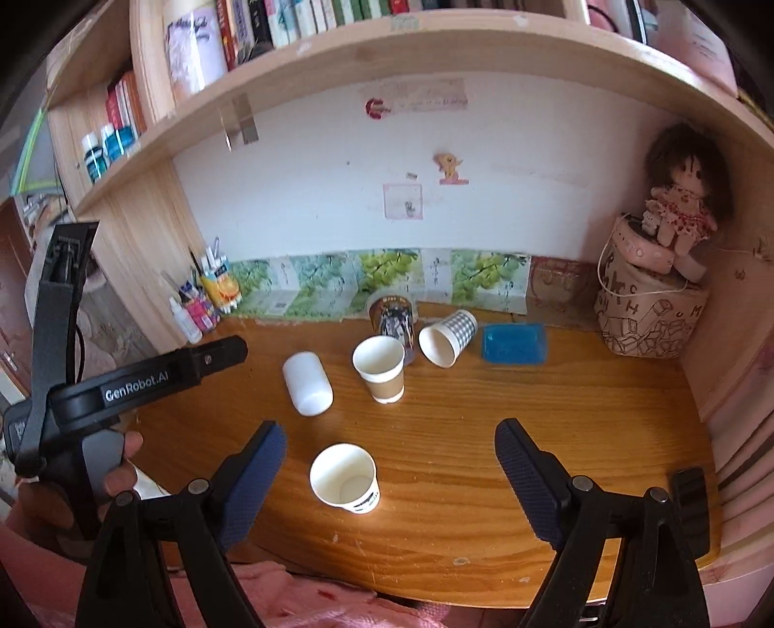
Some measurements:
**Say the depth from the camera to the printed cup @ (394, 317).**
0.481 m.

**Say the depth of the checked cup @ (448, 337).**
0.438 m.

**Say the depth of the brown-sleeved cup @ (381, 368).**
0.424 m.

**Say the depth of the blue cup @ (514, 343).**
0.432 m.

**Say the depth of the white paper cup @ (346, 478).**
0.362 m.

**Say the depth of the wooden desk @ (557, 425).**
0.371 m.

